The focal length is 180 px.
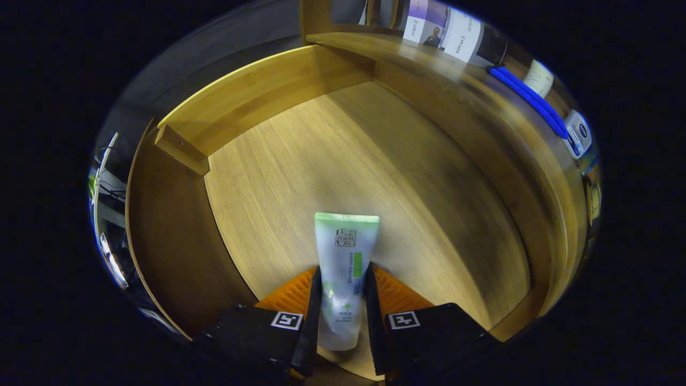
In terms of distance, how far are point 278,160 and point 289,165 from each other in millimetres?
16

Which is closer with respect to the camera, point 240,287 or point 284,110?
point 240,287

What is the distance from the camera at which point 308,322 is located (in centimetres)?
6.6

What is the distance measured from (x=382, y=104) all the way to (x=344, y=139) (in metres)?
0.09

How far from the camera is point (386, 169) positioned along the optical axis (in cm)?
17.5

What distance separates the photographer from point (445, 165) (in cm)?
17.3

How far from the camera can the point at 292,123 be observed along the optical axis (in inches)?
7.56

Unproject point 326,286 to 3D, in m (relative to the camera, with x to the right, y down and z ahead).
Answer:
(-0.017, 0.077, 0.120)

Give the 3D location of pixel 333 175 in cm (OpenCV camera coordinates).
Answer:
(-1.4, -2.8, 17.2)

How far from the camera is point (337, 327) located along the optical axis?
11.0 centimetres

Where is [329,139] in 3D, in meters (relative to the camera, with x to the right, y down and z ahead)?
(-0.020, -0.077, 0.184)

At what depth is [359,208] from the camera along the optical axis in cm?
16.1

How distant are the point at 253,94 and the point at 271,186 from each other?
0.434 ft

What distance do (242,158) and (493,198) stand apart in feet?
1.02

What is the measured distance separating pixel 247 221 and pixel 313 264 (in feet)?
0.28

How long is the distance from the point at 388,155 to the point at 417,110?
0.10 meters

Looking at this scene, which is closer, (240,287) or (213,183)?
(240,287)

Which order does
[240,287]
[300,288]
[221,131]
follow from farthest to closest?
[221,131] > [240,287] > [300,288]

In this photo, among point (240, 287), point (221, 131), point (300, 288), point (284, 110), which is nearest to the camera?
point (300, 288)

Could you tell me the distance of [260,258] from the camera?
0.15m

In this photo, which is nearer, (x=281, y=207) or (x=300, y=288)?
(x=300, y=288)

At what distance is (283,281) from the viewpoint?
5.69 inches

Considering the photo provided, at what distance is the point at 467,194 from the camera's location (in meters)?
0.16
